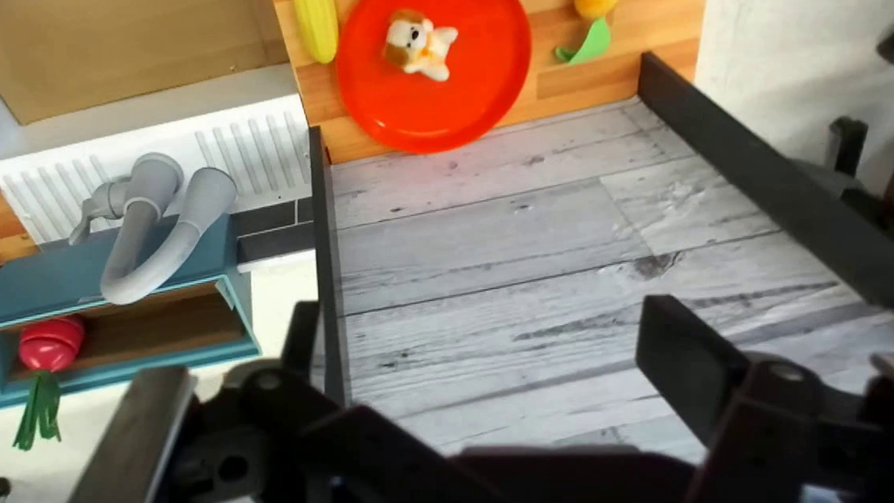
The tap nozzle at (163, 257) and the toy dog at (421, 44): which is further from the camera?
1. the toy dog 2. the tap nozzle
1.
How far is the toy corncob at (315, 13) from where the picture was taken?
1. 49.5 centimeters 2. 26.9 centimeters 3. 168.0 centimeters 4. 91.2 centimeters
1.
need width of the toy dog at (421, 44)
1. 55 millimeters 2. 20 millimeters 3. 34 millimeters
1.
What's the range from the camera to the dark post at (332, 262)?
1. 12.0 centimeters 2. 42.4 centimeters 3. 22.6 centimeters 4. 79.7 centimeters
2.
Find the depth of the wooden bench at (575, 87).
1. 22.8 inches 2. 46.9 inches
1.
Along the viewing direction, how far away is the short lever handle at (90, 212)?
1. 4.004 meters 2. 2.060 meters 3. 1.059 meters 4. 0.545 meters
4.
